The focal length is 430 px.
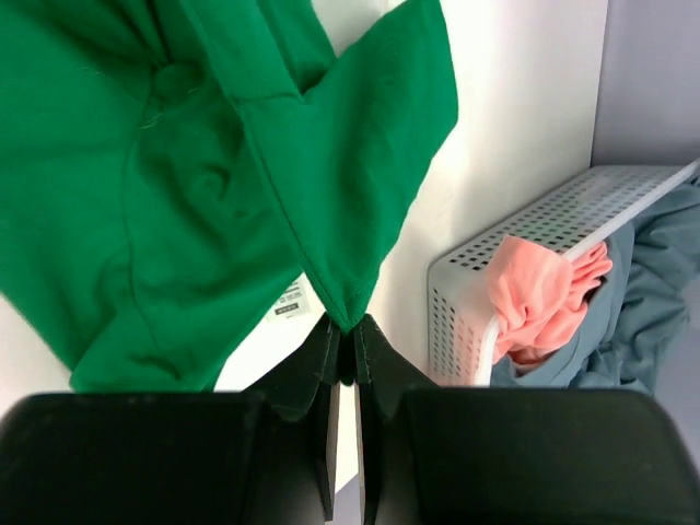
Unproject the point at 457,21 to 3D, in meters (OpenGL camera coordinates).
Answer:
(0.077, 0.165, -0.295)

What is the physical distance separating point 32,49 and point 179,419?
184 millimetres

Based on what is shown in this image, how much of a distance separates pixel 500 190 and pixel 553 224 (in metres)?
0.060

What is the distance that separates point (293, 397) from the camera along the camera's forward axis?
2.98 inches

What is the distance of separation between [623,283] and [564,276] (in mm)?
209

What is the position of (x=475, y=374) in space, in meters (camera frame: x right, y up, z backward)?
(0.106, -0.094, -0.353)

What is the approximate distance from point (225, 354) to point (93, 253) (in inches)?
3.73

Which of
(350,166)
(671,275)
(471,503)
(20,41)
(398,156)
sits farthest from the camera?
(671,275)

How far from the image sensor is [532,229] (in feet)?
1.290

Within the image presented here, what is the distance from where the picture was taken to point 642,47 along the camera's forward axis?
0.412m

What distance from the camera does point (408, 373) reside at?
0.292 feet

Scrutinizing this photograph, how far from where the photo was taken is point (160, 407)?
0.107 feet

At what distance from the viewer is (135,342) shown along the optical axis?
232 mm

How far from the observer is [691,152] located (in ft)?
1.421

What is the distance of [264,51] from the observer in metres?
0.182

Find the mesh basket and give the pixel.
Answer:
(459, 317)

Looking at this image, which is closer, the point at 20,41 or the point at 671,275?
the point at 20,41

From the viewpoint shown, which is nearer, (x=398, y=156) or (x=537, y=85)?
(x=398, y=156)
